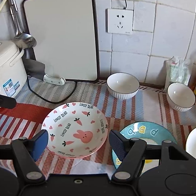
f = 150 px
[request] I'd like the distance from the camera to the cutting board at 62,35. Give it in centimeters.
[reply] 49.5cm
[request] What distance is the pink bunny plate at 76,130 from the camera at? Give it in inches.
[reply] 17.5in
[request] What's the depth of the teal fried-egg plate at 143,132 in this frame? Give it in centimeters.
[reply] 43.0cm
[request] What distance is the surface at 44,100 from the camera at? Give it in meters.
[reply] 0.536m
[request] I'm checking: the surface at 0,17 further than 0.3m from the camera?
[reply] yes
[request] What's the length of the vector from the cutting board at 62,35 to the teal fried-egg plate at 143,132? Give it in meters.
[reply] 0.425m
